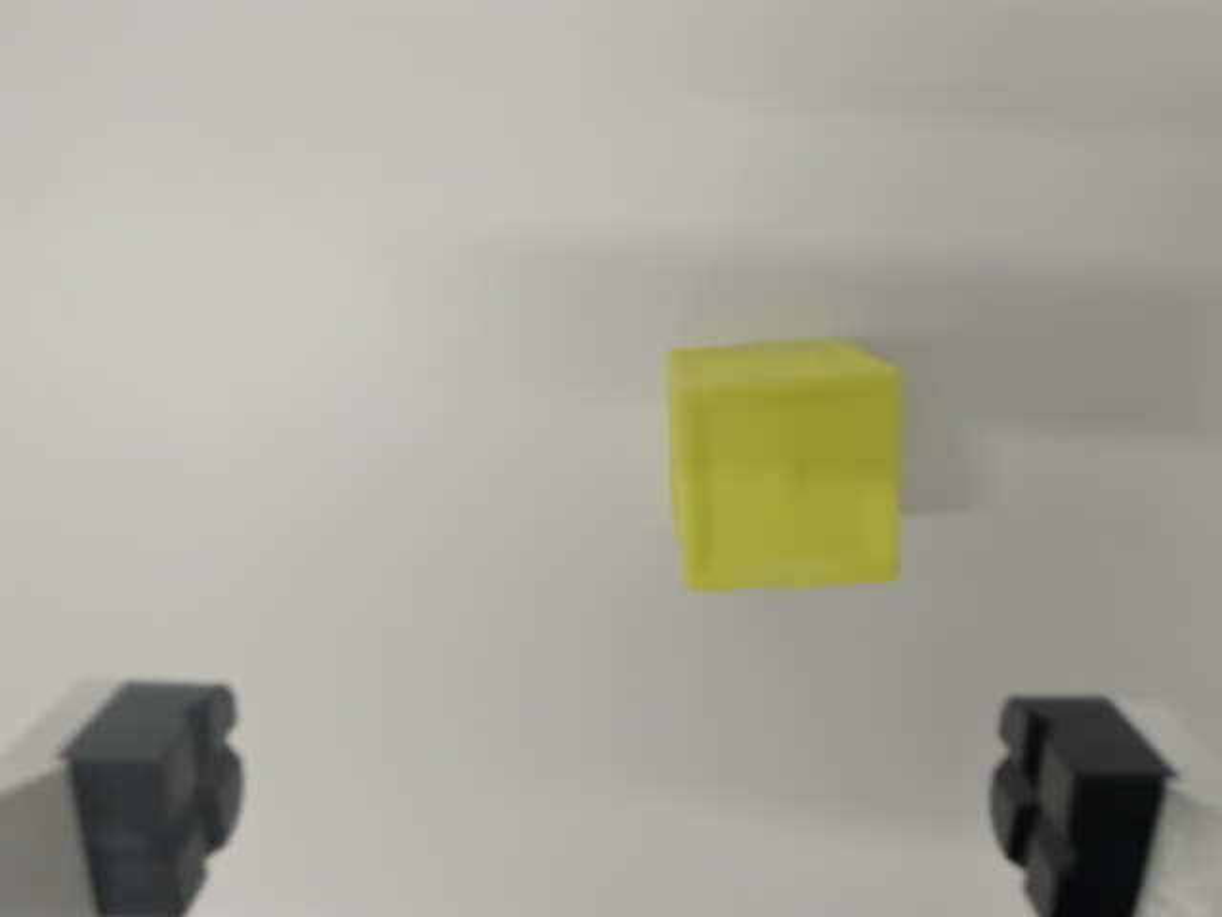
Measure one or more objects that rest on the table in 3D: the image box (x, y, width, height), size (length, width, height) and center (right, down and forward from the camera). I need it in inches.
1. yellow cube: [668, 342, 233, 248]; [2.3, 2.2, 2.0]; [1.8, 0.0, 10.5] in

